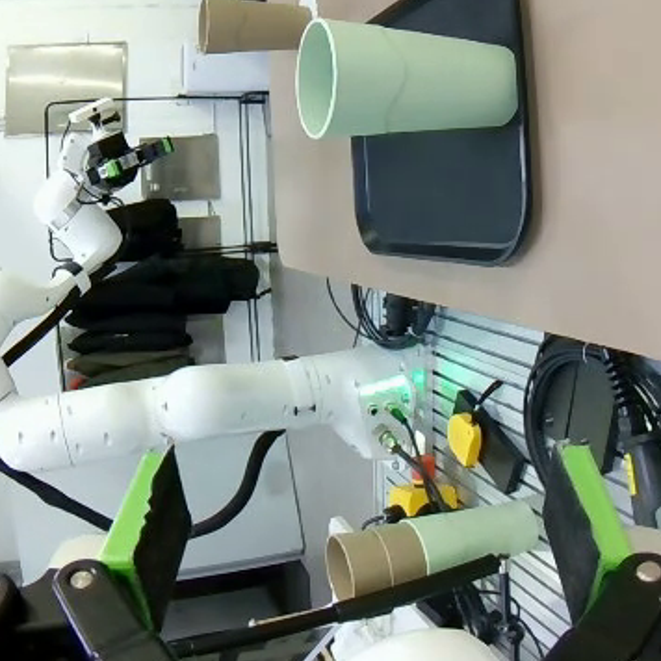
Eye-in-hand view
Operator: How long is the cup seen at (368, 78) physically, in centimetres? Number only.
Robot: 17
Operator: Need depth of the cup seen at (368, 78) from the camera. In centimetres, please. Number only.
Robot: 44
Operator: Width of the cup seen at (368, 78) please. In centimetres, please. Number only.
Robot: 7
